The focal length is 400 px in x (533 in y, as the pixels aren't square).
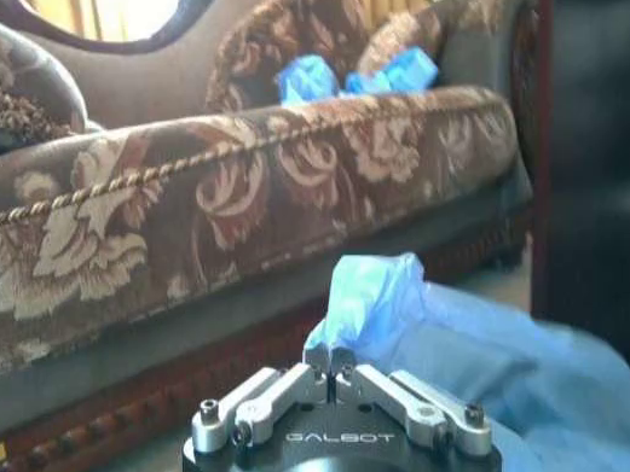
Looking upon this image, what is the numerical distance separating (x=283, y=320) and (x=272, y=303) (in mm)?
38

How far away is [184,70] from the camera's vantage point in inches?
57.88

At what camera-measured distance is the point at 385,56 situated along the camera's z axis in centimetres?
135.1

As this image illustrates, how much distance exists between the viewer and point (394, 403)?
0.446 feet

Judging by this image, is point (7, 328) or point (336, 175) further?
point (336, 175)

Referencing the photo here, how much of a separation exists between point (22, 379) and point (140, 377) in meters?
0.17

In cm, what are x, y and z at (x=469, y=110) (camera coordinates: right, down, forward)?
(40.2, -24.6, 102.6)

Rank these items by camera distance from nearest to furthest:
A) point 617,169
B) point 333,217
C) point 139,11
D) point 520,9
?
point 617,169 → point 333,217 → point 520,9 → point 139,11

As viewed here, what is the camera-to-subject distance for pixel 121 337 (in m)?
0.64

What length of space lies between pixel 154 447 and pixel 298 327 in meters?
0.34

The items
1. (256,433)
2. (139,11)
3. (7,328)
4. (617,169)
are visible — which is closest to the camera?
(256,433)

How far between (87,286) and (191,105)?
1.01m

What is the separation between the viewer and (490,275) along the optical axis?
1324 mm

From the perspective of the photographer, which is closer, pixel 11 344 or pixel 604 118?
pixel 11 344

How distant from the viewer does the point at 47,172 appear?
0.53 meters

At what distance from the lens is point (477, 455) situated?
4.69 inches

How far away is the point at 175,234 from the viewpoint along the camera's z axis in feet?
1.97

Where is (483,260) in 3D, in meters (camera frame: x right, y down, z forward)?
(0.516, 0.055, 1.219)

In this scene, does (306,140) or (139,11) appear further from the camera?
(139,11)

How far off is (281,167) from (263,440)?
59.6 cm

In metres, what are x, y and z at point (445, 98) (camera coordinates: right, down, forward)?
(0.333, -0.264, 1.005)

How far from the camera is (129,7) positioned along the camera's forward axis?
1884mm

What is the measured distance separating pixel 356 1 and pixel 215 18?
0.59 m
